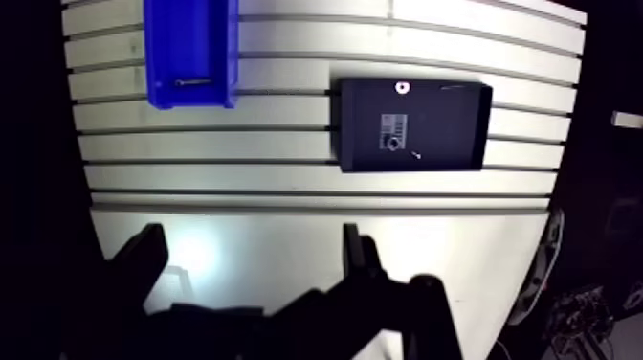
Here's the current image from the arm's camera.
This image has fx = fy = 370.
Q1. Depth check: which is nearer the camera, point (289, 85) or point (231, 204)?
[a] point (231, 204) [b] point (289, 85)
A1. b

Q2. For this image, determine the depth of point (270, 139).
[a] 38.9 inches [b] 19.8 inches
A2. b

Q3. What is the Euclidean distance between point (270, 139) and point (289, 85)?
[a] 5.4 inches [b] 3.2 inches [c] 9.1 inches [d] 15.5 inches
A3. b

Q4. What is the true 3D distance from point (231, 204) to point (184, 294)?
[a] 5.8 inches [b] 4.1 inches [c] 2.9 inches [d] 8.2 inches
A4. d

Q5. Please give distance of point (510, 275) from point (235, 54).
[a] 85.3 inches [b] 24.0 inches [c] 12.8 inches [d] 45.3 inches
A5. b

Q6. In this picture, how far from the camera is point (184, 294)?
[a] 24.0 inches [b] 51.5 inches [c] 110.2 inches
A6. a

Q7. How far into the scene is point (191, 50), counting from the camera?
[a] 33.1 inches [b] 8.9 inches [c] 17.2 inches
A7. c

